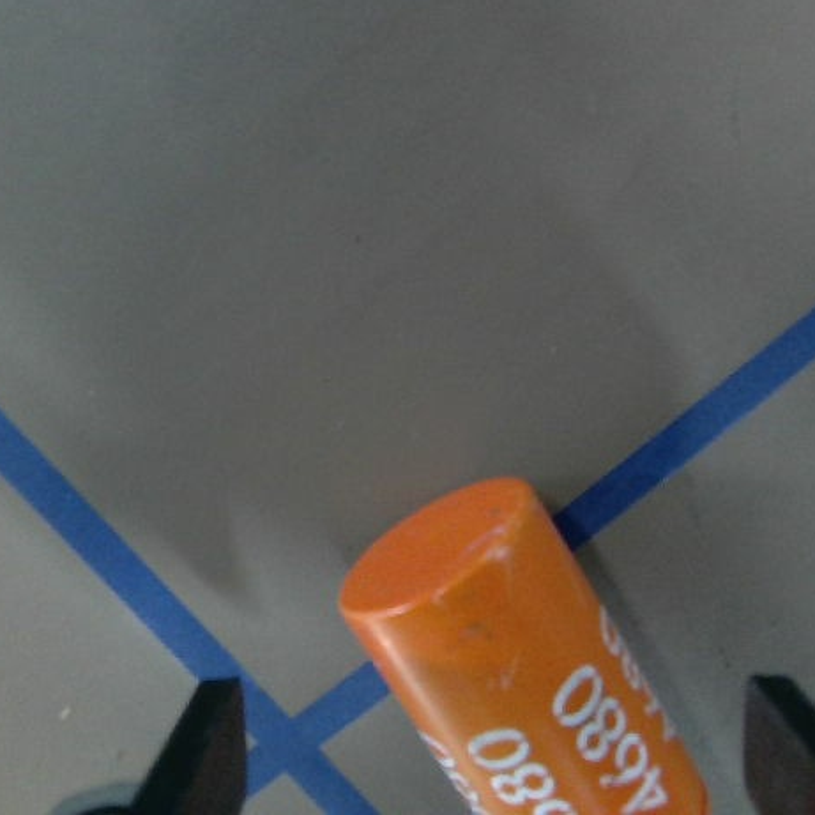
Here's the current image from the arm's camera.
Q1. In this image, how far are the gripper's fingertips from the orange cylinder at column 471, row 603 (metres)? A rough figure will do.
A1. Roughly 0.03 m.

